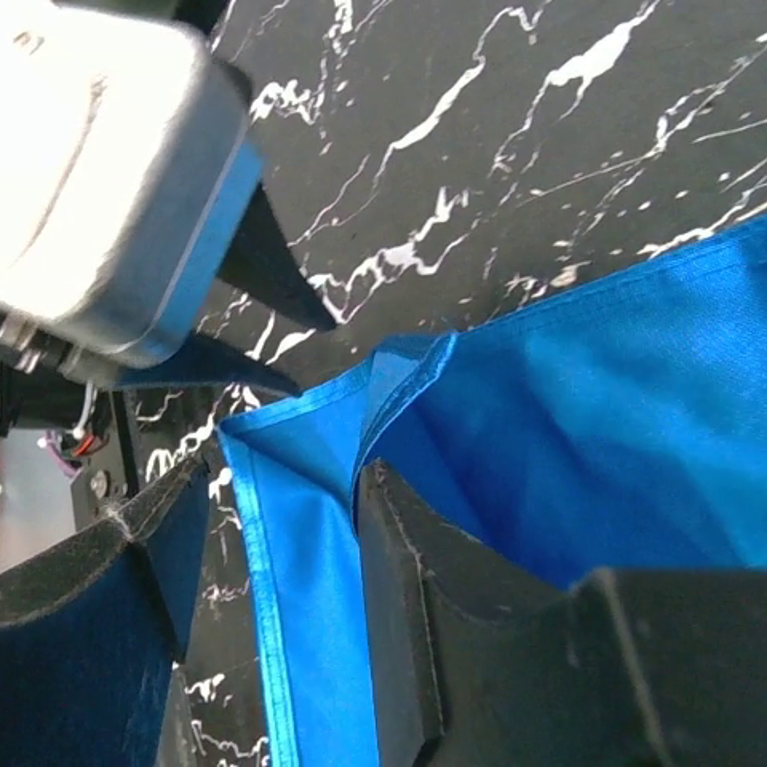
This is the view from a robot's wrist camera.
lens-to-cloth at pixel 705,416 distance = 7.2 inches
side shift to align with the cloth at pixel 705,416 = Right by 4.4 inches
